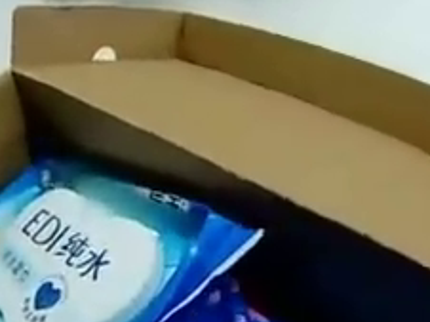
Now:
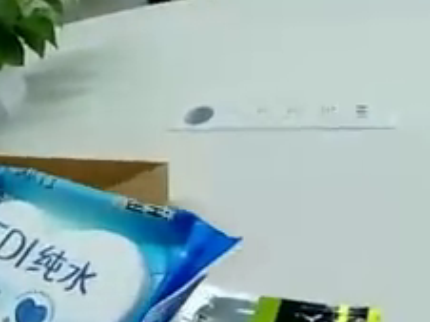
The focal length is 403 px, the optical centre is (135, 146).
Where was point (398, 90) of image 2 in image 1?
out of view
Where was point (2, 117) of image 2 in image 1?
out of view
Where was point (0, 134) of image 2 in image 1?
out of view
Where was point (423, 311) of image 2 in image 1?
out of view
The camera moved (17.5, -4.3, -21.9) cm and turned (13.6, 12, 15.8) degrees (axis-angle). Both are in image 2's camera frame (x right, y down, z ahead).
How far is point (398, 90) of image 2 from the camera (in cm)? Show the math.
Match in image 1: out of view, so can't triangulate
Estimated depth ≈ 42.1 cm
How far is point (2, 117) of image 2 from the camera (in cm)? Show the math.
Match in image 1: out of view, so can't triangulate
Estimated depth ≈ 78.8 cm
